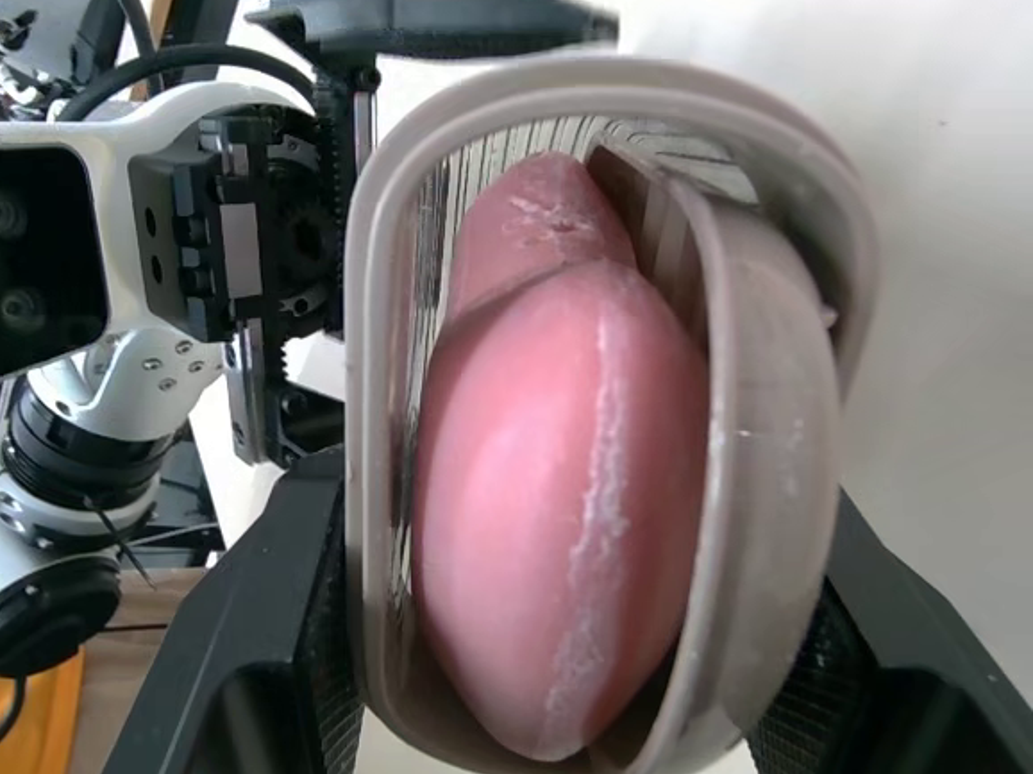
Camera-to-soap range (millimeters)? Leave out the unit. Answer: 54
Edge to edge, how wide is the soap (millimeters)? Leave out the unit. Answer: 25
